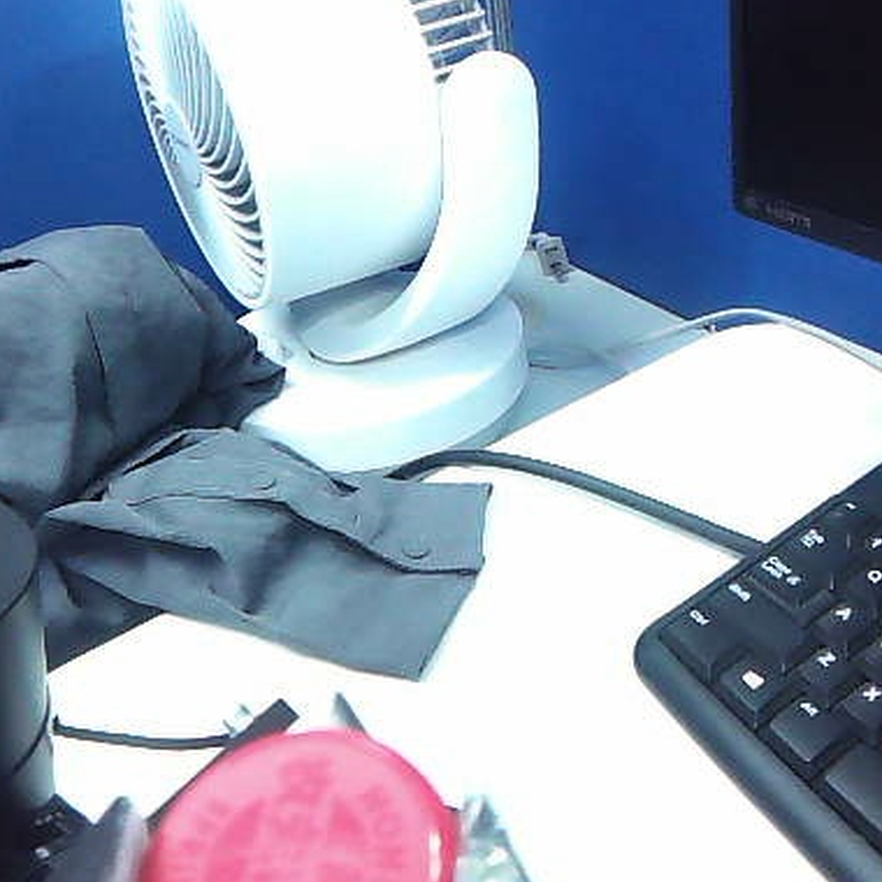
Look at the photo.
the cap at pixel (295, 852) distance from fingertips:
0.5 cm
